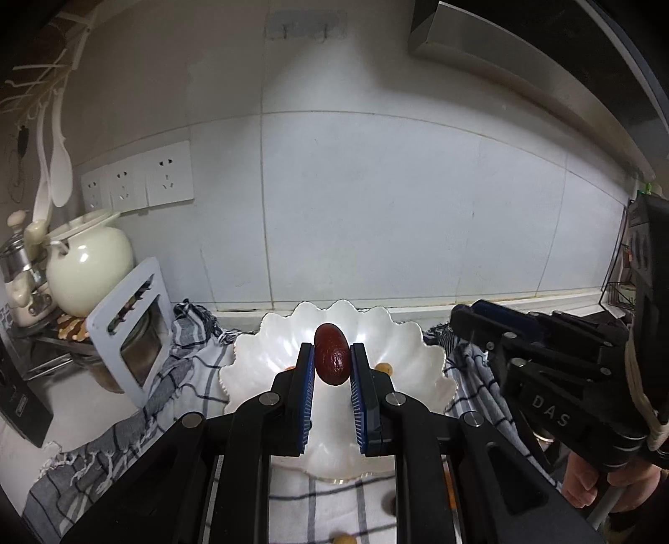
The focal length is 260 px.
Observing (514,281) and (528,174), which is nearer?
(528,174)

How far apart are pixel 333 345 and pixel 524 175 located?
467mm

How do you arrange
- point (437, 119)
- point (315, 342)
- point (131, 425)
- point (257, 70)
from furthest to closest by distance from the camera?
1. point (437, 119)
2. point (257, 70)
3. point (131, 425)
4. point (315, 342)

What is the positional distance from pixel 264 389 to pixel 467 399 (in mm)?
281

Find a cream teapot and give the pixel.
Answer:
(87, 268)

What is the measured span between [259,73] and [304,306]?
356 mm

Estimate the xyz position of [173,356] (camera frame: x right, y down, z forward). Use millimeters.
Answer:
(-249, 114, 339)

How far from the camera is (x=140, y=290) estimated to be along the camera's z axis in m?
0.31

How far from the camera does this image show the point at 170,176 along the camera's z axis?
30.1cm

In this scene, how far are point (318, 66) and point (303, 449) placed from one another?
0.39 metres

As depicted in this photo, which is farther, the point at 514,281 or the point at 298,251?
the point at 514,281

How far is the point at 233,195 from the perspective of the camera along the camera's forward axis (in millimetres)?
332

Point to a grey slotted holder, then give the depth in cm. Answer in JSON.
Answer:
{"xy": [134, 327], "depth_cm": 28.7}

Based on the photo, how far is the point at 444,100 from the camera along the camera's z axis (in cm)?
27.8

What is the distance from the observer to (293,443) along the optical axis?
66 mm

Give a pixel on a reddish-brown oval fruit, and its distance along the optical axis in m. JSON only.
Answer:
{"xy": [332, 354], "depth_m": 0.115}

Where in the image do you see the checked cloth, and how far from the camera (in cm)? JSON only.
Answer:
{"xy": [183, 376], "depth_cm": 31.4}

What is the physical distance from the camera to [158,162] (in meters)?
0.29

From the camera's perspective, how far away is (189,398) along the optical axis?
28.9cm

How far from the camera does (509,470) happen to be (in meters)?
0.04

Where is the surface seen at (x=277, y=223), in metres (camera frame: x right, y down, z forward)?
(-0.078, -0.087, 0.360)
